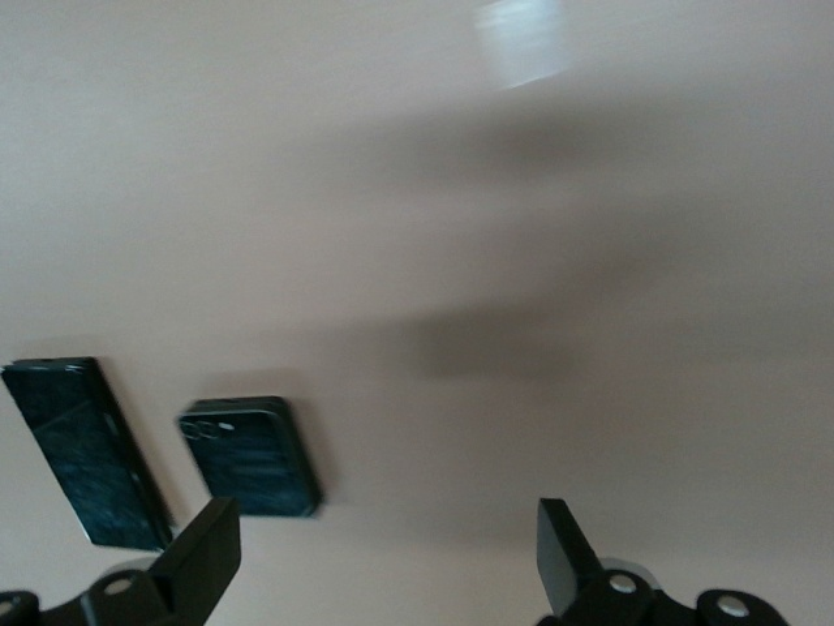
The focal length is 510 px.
Is the longer black slab phone near (85,449) beyond where the jaws end up after a 3 in advance along their pointing direction? Write 1 for yes and 0 for no. Answer: 1
Is the small squarish black phone near (252,457) beyond where the jaws end up after a 3 in advance along their pointing direction? Write 1 for yes and 0 for no. Answer: 1
You're trying to reach the longer black slab phone near (85,449). Move left or right? Answer: Left
Quick one: lateral offset from the jaws to the small squarish black phone near (252,457) (inches)? Answer: Left: 3.6 in
